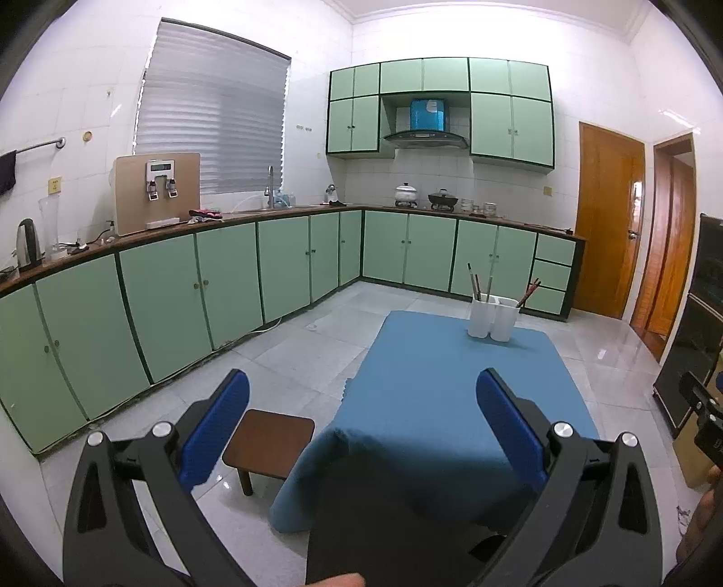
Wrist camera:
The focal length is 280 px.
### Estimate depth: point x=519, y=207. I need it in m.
2.442 meters

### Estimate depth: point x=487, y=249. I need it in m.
2.258 meters

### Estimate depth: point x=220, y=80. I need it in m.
1.417 meters

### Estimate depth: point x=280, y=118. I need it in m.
2.095 meters

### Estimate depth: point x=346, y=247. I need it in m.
2.569 meters

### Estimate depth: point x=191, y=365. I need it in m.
1.314 meters

